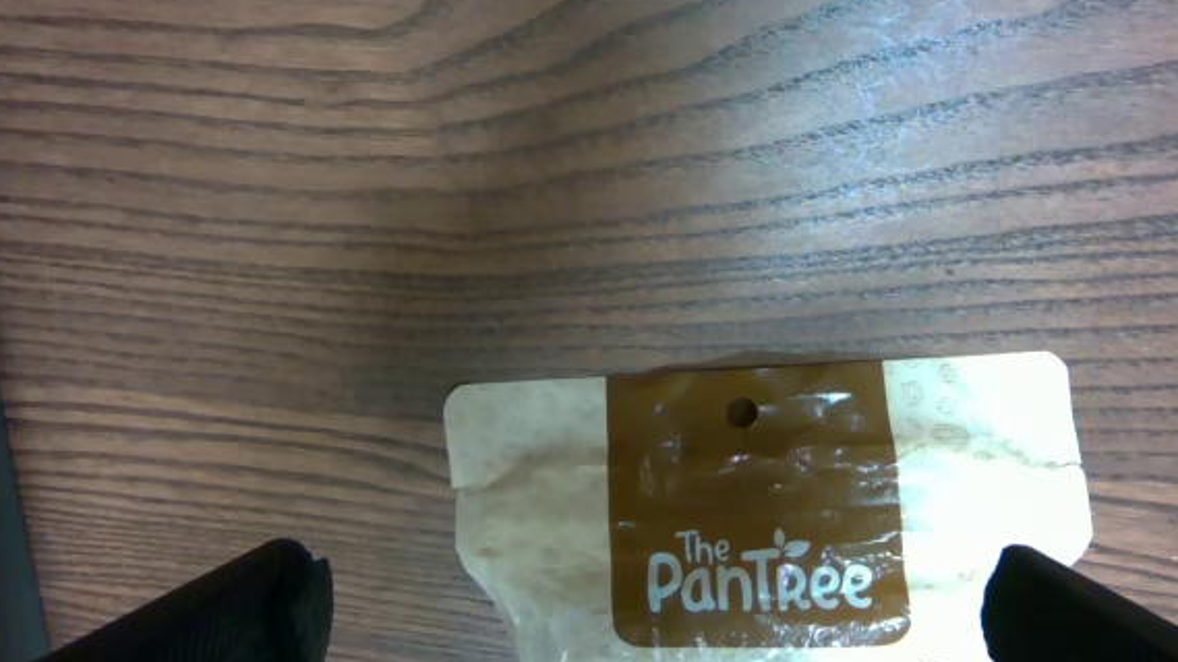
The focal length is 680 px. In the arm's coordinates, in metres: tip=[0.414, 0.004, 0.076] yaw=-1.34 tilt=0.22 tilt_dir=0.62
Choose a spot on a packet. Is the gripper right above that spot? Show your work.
Packet: at (740, 526)
Going straight down, the gripper lands at: (658, 400)
Gap right in the picture ≈ 0.021 m
Gap up in the picture ≈ -0.026 m
Picture right, in the arm's axes = (cos(yaw), sin(yaw)) = (cos(-1.34), sin(-1.34)) = (0.229, -0.973)
Picture up, in the arm's axes = (-sin(yaw), cos(yaw)) = (0.973, 0.229)
Move = gap right × picture right + gap up × picture up = 0.021 × (0.229, -0.973) + (-0.026) × (0.973, 0.229) = (-0.020, -0.026) m
Goal = tip + move = (0.414, 0.004) + (-0.020, -0.026) = (0.394, -0.022) m
Distance to move = √((-0.020)² + (-0.026)²) = 0.033 m
Lined up (within 0.02 m)? 0.033 ≥ 0.02, so no
